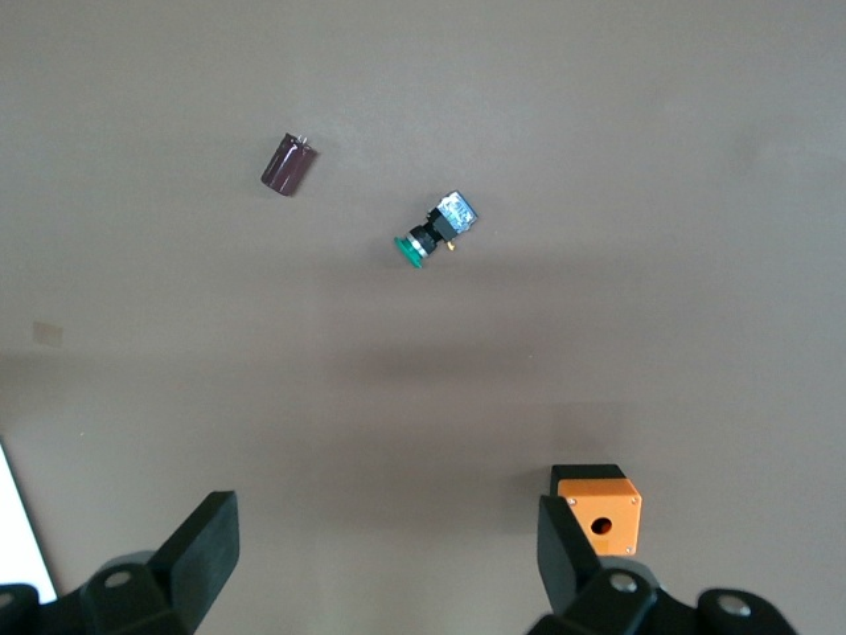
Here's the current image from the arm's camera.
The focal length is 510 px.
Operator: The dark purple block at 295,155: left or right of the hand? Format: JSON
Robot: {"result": "left"}
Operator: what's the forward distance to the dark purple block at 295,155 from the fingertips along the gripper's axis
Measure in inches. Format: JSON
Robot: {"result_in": 13.0}
